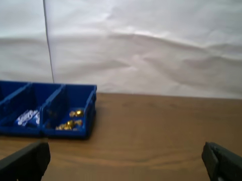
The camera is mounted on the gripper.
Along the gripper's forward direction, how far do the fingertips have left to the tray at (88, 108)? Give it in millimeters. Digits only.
249
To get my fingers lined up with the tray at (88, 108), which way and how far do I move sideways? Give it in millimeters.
left by 98
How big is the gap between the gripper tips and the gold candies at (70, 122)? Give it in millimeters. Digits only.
352
